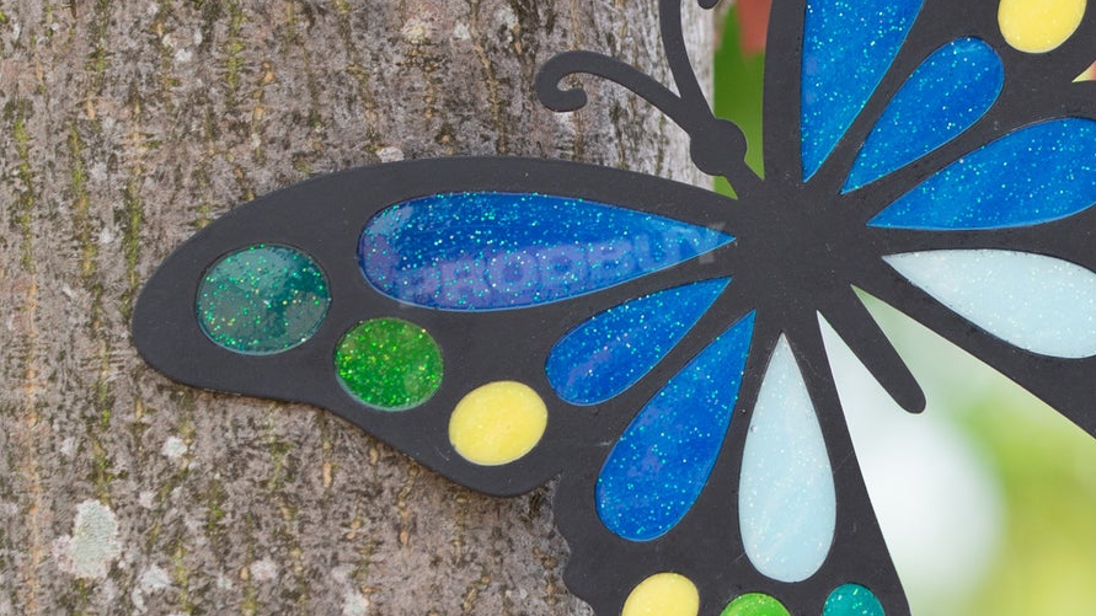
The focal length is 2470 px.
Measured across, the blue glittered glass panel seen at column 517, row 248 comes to 12 mm.
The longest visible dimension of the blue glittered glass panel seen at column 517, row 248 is 41 mm.
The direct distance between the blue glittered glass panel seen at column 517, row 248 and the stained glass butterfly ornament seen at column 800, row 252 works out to 33 mm.
